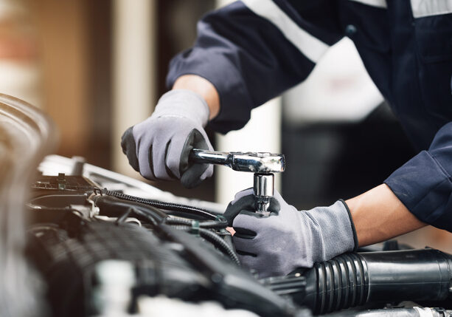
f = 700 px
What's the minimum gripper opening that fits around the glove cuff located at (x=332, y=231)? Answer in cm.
Maybe 8.3 centimeters.
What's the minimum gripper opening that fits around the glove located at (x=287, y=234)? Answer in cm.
Maybe 11.5 centimeters.
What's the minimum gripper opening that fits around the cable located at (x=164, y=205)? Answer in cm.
Maybe 0.9 centimeters.
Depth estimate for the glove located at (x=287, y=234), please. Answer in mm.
It's 978 millimeters away.
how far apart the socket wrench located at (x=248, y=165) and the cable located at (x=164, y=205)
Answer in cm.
I get 13.9 centimeters.
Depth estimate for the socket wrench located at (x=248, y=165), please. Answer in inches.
The depth is 37.7 inches.
